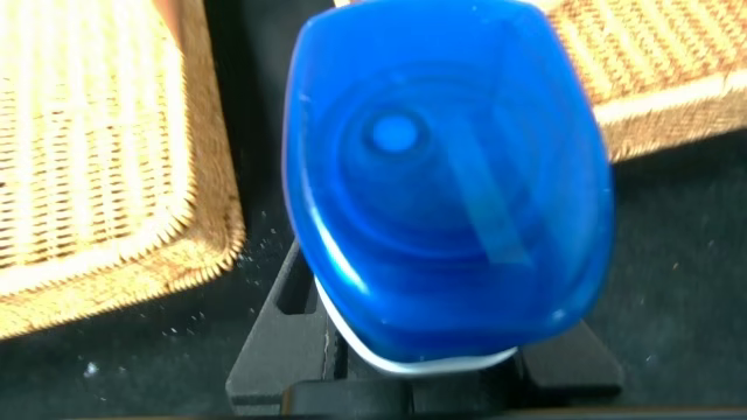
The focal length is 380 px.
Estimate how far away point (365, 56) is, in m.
0.065
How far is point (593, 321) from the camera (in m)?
0.191
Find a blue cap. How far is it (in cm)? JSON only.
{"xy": [447, 181], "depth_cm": 5.7}
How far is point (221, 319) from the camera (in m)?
0.193
